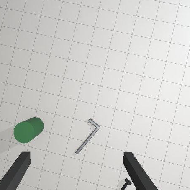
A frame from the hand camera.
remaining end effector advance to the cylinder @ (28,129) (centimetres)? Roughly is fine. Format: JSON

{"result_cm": 13}

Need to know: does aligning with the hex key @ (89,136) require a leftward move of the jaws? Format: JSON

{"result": false}

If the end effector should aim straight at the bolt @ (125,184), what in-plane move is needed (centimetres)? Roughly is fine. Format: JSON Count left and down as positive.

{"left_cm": -10, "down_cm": 15}

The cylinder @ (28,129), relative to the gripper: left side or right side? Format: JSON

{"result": "left"}

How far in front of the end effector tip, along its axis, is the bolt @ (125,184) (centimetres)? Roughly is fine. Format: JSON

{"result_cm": 15}

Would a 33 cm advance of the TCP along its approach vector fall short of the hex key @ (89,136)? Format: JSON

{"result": false}

